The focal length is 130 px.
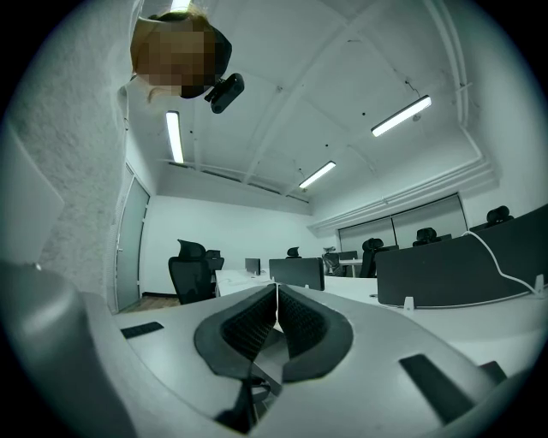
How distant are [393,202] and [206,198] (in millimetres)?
4676

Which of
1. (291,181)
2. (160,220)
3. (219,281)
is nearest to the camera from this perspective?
(219,281)

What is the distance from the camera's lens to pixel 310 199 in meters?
5.057

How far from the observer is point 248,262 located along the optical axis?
2121 millimetres

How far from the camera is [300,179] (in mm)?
4020

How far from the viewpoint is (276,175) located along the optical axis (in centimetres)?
388.8

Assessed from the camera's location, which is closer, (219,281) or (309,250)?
(219,281)

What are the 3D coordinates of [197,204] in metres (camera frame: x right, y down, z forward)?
(-2.009, -0.340, 3.039)

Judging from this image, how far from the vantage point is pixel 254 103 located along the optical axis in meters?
1.868

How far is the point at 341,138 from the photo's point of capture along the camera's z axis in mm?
2479

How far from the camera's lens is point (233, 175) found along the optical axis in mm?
3785

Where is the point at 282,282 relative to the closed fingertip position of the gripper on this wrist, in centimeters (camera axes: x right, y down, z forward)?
(8.1, 56.1, 104.3)

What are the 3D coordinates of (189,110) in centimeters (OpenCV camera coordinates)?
(-168.9, -212.3, 183.2)

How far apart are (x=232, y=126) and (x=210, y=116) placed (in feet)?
1.619

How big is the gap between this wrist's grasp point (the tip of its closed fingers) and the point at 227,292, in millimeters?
937

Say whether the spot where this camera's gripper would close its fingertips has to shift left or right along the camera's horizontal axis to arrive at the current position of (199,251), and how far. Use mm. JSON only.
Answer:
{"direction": "left", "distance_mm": 639}

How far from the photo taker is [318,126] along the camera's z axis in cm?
228.1

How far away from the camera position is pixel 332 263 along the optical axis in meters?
3.121

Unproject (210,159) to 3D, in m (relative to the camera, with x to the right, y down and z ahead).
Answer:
(-1.796, -1.621, 3.181)

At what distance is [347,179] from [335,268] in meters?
2.704

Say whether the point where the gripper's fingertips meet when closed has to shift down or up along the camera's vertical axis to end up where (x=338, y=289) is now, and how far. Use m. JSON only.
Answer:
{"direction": "down", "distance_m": 0.479}

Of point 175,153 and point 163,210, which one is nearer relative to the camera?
point 175,153

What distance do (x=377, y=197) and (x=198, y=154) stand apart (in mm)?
4706

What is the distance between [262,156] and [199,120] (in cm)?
171.7

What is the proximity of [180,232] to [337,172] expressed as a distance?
4.543 metres

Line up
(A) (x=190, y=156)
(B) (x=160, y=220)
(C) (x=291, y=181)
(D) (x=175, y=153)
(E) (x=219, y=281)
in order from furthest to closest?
(C) (x=291, y=181)
(A) (x=190, y=156)
(B) (x=160, y=220)
(D) (x=175, y=153)
(E) (x=219, y=281)

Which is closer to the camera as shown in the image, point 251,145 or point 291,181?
point 251,145
